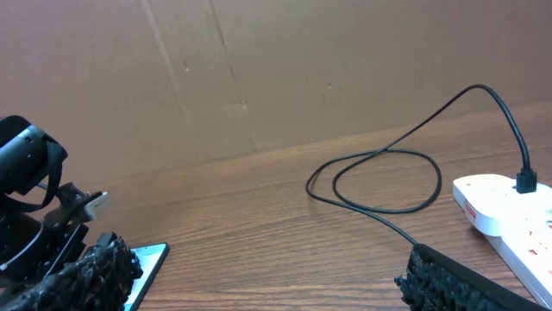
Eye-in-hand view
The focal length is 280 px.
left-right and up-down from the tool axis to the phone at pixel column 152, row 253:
left by 17.9cm and down by 23.0cm
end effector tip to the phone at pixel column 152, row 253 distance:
37.6cm
